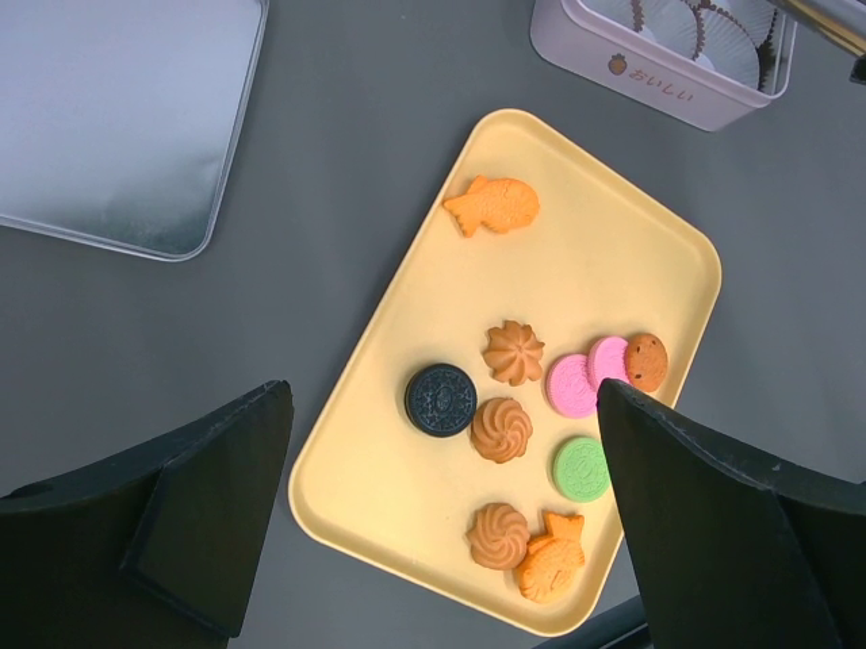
[request] In a right-to-left scan of the image, is the orange cookie @ (644,352) met before or after the midpoint?
[reply] before
[request] Would pulling the orange tray @ (605,264) to the left bring it closer to the centre of the photo?
[reply] yes
[request] A vertical line sweeps across the photo from right to left. Which does it reach last, the orange cookie @ (644,352) or the black cookie @ (440,392)?
[reply] the black cookie
